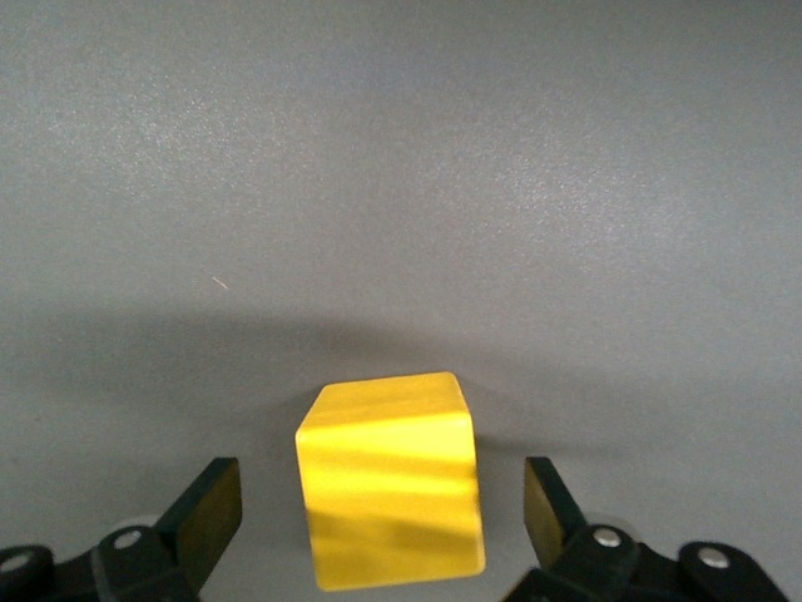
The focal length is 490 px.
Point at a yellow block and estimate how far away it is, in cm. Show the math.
Pixel: (385, 444)
Endpoints: (303, 490), (475, 471)
Apparent size = √((475 − 303)² + (490 − 471)²) = 173 px
True size ≈ 4.8 cm
Distance = focal length × true size ÷ apparent size = 490 × 4.8 ÷ 173 = 13.6 cm
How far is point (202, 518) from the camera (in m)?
0.125
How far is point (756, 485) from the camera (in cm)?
19.0
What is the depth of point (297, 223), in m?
0.178
